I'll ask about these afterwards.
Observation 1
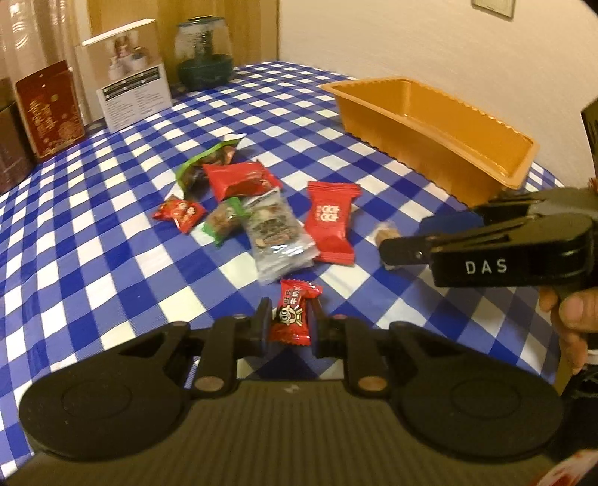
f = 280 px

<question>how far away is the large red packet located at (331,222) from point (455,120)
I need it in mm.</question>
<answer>329</answer>
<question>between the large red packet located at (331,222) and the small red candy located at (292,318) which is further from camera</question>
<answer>large red packet</answer>
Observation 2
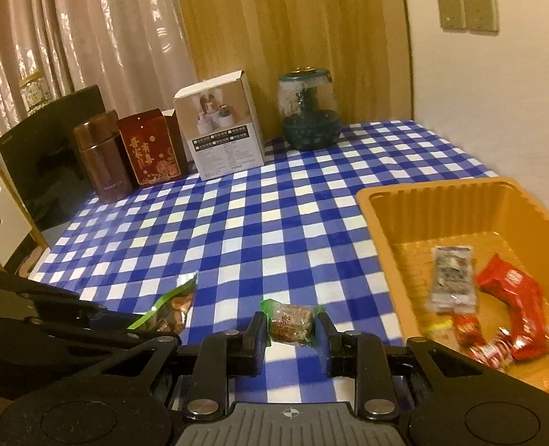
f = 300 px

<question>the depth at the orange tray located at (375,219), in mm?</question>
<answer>271</answer>
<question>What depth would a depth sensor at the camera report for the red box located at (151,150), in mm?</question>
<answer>581</answer>
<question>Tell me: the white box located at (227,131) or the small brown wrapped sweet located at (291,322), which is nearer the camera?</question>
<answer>small brown wrapped sweet</answer>
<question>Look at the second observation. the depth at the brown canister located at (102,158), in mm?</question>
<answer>560</answer>
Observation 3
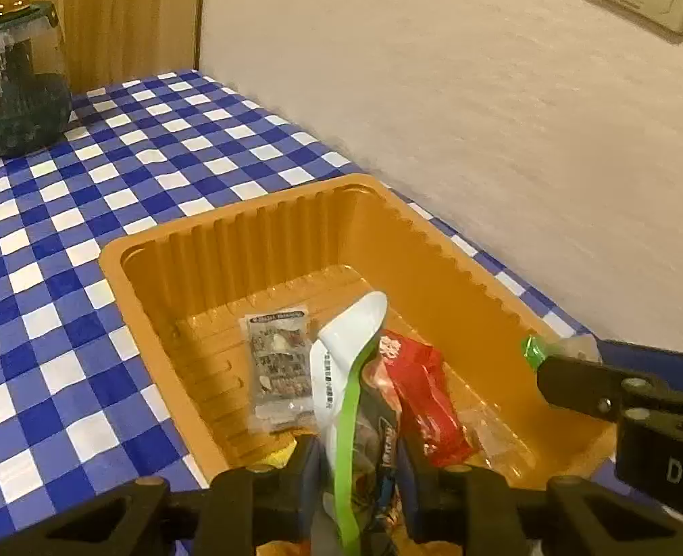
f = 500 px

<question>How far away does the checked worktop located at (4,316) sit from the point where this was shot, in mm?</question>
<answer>315</answer>
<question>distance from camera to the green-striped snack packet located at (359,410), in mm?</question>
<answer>143</answer>
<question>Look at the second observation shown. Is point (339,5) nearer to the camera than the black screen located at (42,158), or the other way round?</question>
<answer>point (339,5)</answer>
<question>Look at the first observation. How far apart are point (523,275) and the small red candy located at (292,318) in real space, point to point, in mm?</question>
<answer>119</answer>
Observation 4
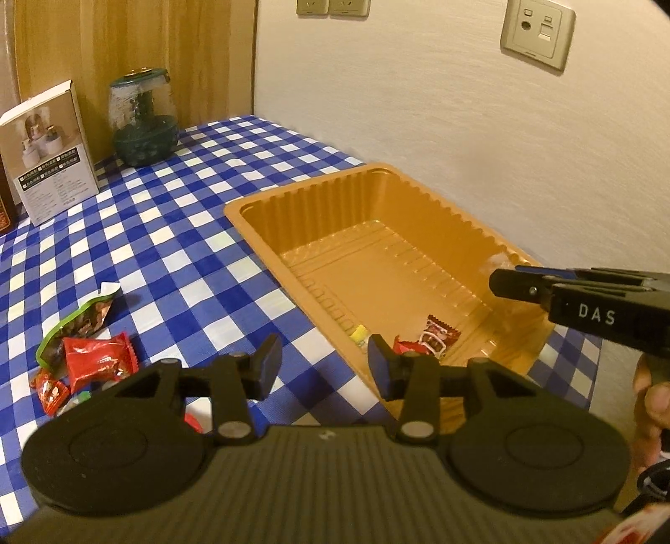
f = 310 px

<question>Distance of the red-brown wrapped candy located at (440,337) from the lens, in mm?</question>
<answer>244</answer>
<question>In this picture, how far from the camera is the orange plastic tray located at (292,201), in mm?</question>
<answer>307</answer>
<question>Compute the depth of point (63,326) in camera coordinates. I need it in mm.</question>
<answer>194</answer>
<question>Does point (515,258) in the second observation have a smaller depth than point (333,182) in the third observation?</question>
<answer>yes</answer>
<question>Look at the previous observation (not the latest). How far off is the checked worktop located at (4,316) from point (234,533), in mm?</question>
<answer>339</answer>
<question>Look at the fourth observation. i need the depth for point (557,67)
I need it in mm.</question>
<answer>221</answer>
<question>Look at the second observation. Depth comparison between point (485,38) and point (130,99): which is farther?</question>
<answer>point (130,99)</answer>
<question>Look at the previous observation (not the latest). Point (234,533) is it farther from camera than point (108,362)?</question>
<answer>no</answer>
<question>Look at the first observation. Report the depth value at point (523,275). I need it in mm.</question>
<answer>87</answer>
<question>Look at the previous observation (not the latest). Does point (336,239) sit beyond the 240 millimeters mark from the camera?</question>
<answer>yes</answer>
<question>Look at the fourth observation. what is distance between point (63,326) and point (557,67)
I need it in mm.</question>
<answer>557</answer>
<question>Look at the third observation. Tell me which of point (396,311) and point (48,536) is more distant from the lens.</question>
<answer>point (396,311)</answer>
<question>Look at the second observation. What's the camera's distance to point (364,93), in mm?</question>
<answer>652</answer>
